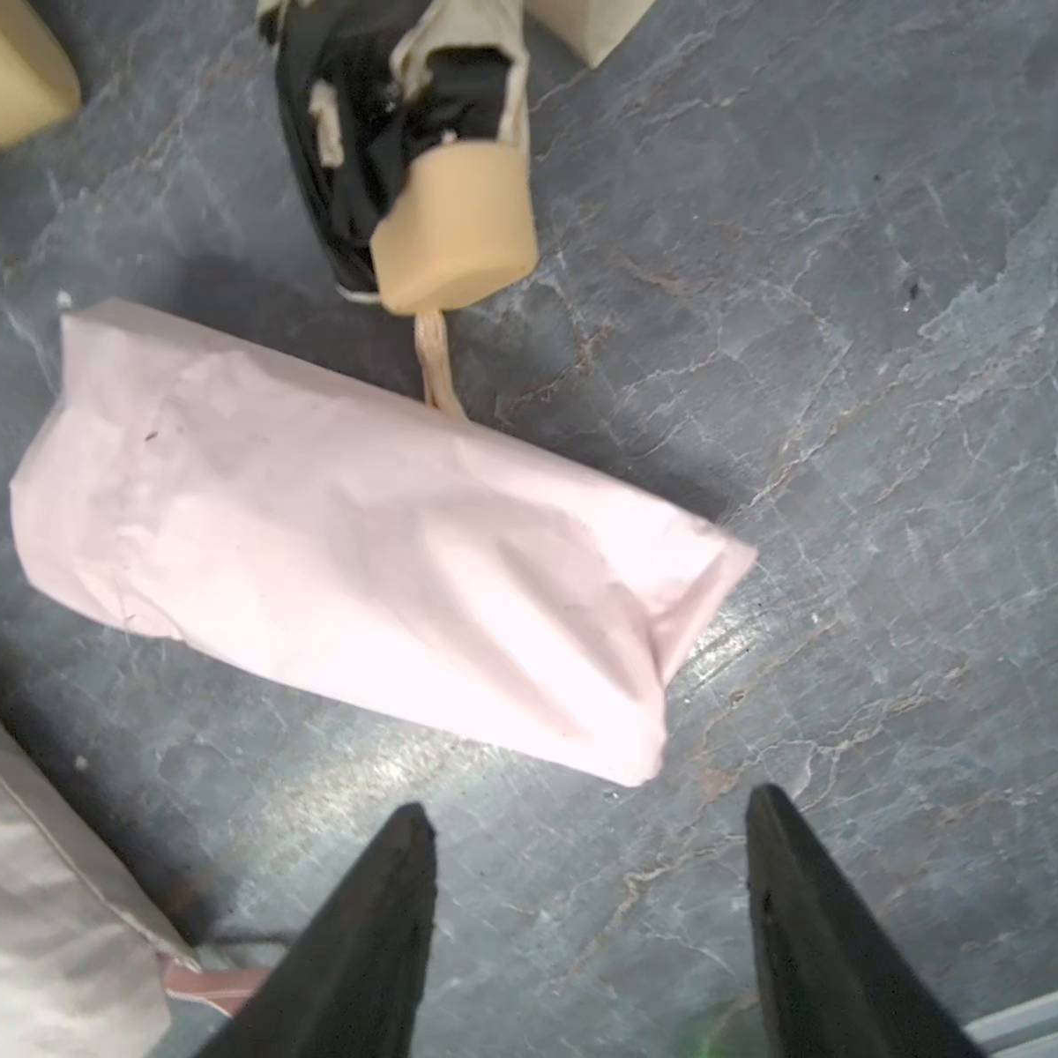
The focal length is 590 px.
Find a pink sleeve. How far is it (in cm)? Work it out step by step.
Location: (353, 567)
Edges: (37, 435), (687, 658)
Span in the image = √((687 - 37)² + (658 - 435)²) = 687 px
Physical span ≈ 18.5 cm
Distance = focal length × physical span / span in the image = 590 × 18.5 / 687 = 15.9 cm
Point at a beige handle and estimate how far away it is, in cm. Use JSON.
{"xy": [458, 239], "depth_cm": 12.7}
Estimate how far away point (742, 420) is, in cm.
18.6
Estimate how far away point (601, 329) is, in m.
0.179
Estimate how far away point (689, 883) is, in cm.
21.7
